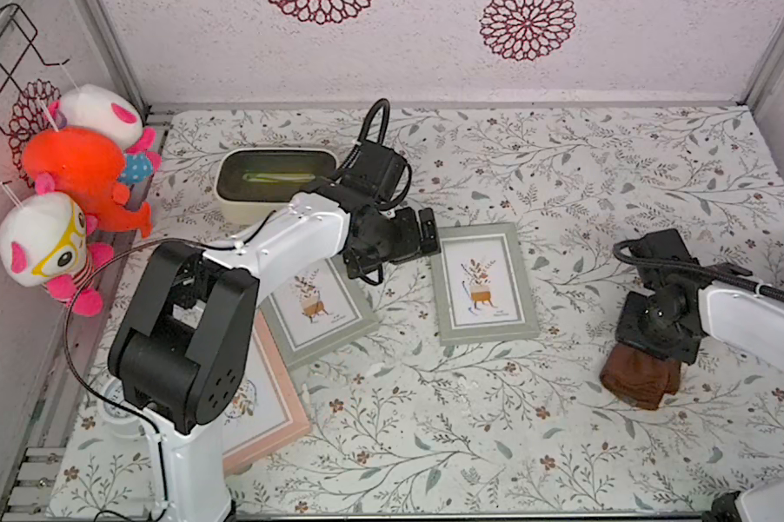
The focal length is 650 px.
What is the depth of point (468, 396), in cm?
88.7
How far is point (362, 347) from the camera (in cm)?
93.3
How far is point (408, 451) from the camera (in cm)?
84.3
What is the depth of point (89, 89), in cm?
97.0
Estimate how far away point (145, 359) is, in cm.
51.1
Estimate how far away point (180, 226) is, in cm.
107.0
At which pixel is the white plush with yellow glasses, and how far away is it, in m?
(44, 235), 0.818 m
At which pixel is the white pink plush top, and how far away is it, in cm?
(104, 109), 96.1 cm
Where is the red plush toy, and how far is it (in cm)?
(73, 161), 89.7 cm
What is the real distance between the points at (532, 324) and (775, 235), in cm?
44.4
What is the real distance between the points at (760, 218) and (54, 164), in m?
1.097
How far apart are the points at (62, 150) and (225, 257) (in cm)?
50.1
